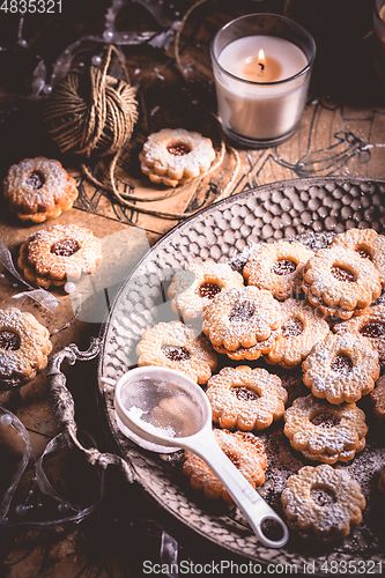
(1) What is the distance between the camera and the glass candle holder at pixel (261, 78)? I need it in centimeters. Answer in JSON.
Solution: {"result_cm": 49.8}
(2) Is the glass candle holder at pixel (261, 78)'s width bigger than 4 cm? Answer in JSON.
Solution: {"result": true}
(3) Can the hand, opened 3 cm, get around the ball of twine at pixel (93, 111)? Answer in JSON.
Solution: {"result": false}
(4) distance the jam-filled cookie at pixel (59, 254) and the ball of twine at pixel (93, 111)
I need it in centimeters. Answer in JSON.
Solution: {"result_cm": 9.0}
